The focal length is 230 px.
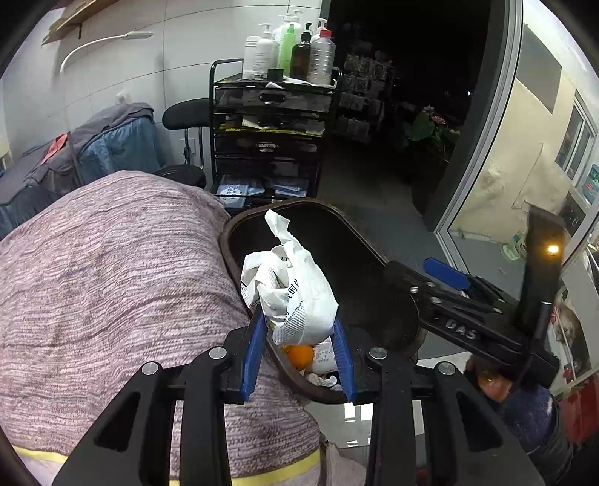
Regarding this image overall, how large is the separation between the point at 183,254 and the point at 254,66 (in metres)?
0.665

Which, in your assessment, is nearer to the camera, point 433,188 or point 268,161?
point 268,161

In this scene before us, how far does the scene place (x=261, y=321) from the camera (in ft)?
0.323

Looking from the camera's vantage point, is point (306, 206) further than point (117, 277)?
Yes

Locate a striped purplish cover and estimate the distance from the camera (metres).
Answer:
(110, 270), 0.190 metres

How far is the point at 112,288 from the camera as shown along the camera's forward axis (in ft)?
0.593

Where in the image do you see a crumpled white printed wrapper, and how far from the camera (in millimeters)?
[295,293], 96 millimeters

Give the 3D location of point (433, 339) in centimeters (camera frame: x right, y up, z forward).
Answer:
(64.7, -46.0, 91.1)

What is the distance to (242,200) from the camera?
69.2 cm

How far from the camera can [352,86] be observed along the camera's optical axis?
7.057 feet

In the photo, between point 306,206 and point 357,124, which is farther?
point 357,124

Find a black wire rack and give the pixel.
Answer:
[269, 142]

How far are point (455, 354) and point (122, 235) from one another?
1291 mm

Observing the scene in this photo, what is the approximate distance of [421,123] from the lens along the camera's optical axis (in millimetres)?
1552

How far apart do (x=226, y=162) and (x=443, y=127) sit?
1947 mm

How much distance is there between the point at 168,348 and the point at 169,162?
1.264 m

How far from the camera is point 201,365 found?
6.7cm

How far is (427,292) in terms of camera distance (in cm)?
13.7

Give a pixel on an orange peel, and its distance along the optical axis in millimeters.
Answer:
[300, 355], 403 millimeters

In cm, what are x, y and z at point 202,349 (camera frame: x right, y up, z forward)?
(-7.4, -8.0, 15.3)

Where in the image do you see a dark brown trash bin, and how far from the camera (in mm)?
(242, 221), 345 mm

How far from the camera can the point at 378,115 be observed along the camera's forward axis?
2.367 m
